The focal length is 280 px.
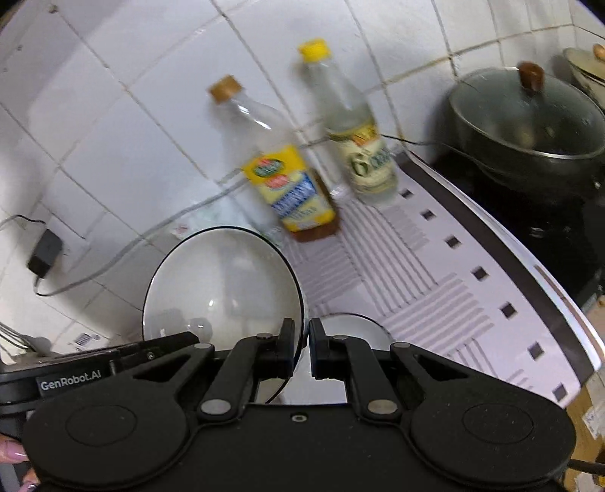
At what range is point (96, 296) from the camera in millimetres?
439

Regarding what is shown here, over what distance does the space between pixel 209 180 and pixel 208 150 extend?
4.8 centimetres

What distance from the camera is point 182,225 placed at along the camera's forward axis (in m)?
0.392

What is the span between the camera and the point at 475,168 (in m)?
0.347

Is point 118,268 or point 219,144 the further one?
point 118,268

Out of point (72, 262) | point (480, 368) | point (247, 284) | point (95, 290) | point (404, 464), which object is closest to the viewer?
point (404, 464)

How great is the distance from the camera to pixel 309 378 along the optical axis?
0.998 feet

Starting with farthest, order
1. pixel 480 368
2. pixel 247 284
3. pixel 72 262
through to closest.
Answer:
pixel 72 262 → pixel 480 368 → pixel 247 284

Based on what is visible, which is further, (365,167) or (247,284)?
(365,167)

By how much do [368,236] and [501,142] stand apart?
22.3cm

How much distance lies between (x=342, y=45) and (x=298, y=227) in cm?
27.9

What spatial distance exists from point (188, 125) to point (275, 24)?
18.0 cm

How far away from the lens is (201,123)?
0.329m

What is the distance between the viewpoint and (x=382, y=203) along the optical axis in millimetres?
407

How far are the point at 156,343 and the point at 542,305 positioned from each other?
0.356 metres

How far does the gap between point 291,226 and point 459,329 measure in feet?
0.868

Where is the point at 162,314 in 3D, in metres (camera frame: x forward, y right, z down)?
(0.166, -0.090, 0.034)

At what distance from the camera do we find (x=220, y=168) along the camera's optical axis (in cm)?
38.3

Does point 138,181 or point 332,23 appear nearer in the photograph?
point 332,23

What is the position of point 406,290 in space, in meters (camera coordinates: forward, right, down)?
(0.314, 0.122, 0.033)

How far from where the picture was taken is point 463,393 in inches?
2.21

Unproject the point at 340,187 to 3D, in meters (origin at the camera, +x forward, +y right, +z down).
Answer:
(0.467, 0.065, -0.127)

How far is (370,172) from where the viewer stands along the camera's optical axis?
36.0 centimetres
